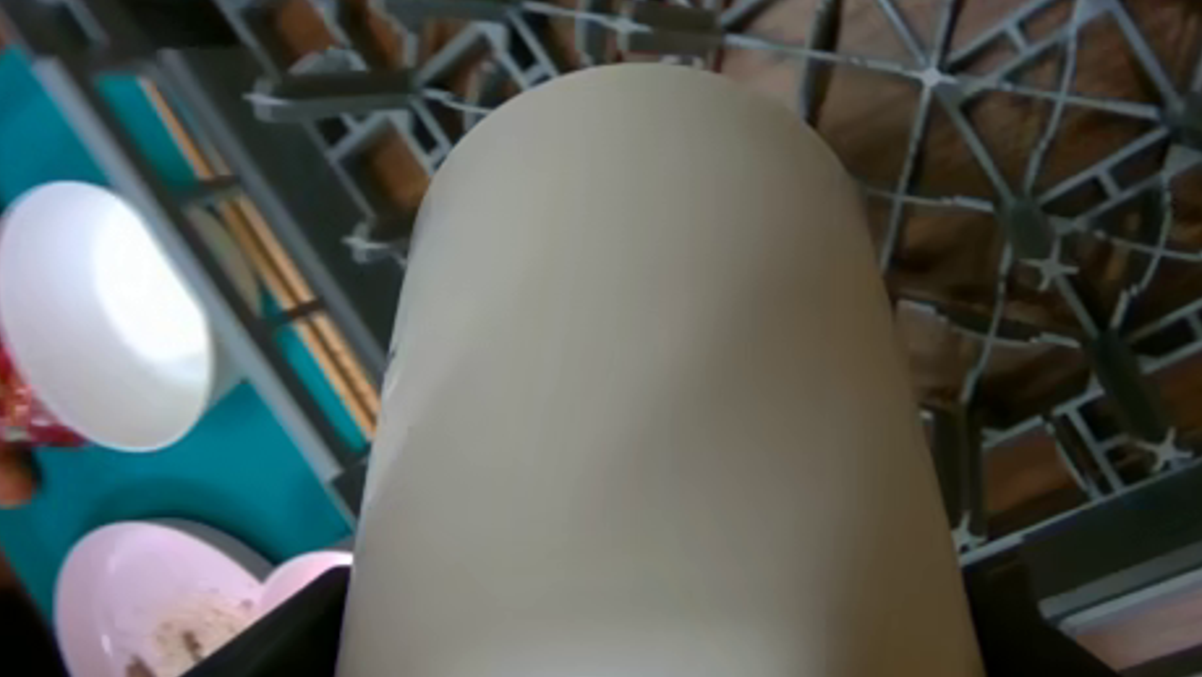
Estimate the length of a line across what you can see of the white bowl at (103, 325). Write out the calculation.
Actual span ~ 11.9 cm
Edges: (14, 201), (177, 438)
Apparent span = sqrt((177 - 14)**2 + (438 - 201)**2) = 288 px
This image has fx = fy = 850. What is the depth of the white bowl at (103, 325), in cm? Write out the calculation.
Distance from the camera = focal length * actual span / apparent span = 850 * 11.9 / 288 = 35.1 cm
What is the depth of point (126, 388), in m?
0.378
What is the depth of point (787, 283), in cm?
8.6
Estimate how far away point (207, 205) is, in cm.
28.2
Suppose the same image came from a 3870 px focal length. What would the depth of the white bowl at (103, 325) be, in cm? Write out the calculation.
Distance from the camera = focal length * actual span / apparent span = 3870 * 11.9 / 288 = 159.9 cm
